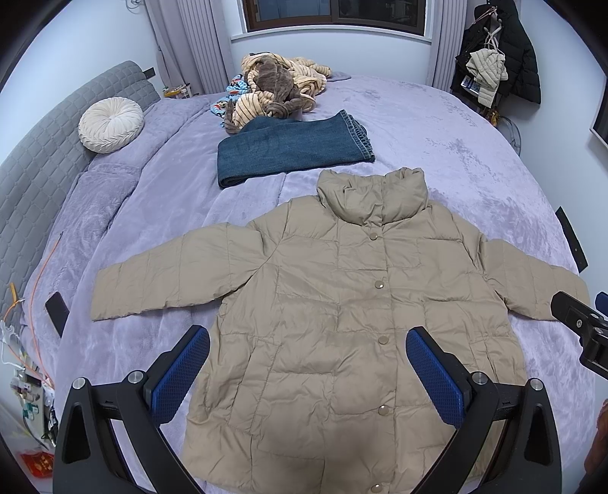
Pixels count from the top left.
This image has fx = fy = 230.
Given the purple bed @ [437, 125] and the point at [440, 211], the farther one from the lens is the purple bed @ [437, 125].
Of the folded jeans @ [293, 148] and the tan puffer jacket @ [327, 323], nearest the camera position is the tan puffer jacket.
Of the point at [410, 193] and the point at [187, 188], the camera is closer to the point at [410, 193].
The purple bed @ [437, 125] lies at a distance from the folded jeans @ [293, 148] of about 0.61m.
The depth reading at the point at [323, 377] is 0.30m.
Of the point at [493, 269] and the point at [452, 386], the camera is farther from the point at [493, 269].
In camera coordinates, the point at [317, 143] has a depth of 0.60m.
